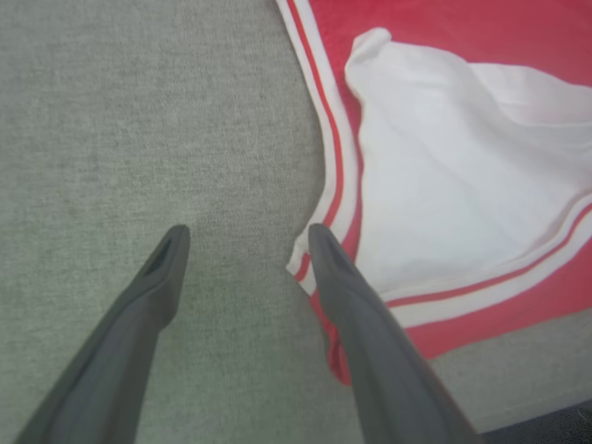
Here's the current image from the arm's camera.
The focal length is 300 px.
**Camera-to-spot at pixel [9, 137] range? Measure in centimetres.**
11.3 centimeters.

**So how far away from us is the spot at pixel [217, 164] in this picture? Measure in centimetres.**
12.9 centimeters.

**Camera distance of the spot at pixel [235, 156]? Measure in centimetres.**
13.1 centimeters.

**Say the depth of the spot at pixel [7, 406]. Measure in centimetres.**
10.2 centimeters.

**Let me know whether the spot at pixel [0, 117] is farther from the camera than 20 centimeters. Return a boolean.**
False

**Which is farther from the spot the photo was taken from, the spot at pixel [81, 258] or the spot at pixel [487, 60]?**
The spot at pixel [487, 60].

**What's the length of the vector from the spot at pixel [0, 117] to the spot at pixel [81, 258]? Measure in centimetres.**
7.4 centimeters.

